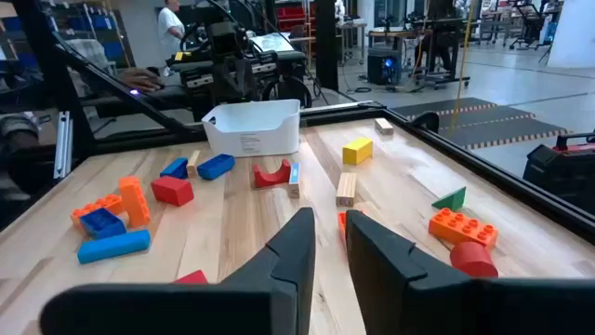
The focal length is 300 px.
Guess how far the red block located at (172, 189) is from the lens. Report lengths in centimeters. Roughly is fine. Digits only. 45
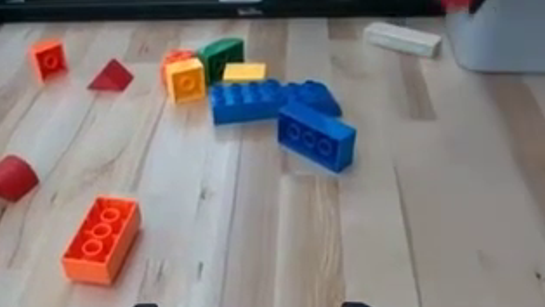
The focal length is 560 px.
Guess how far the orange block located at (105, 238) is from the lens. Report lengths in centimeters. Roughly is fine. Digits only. 37
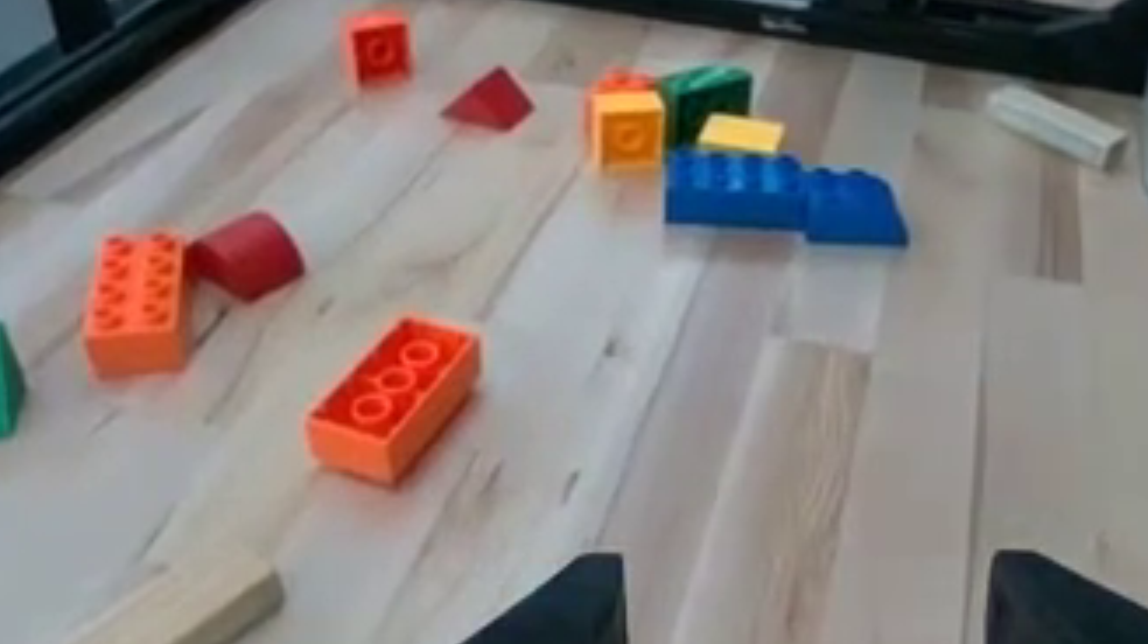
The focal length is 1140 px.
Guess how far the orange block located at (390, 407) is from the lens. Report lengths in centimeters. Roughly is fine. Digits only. 38
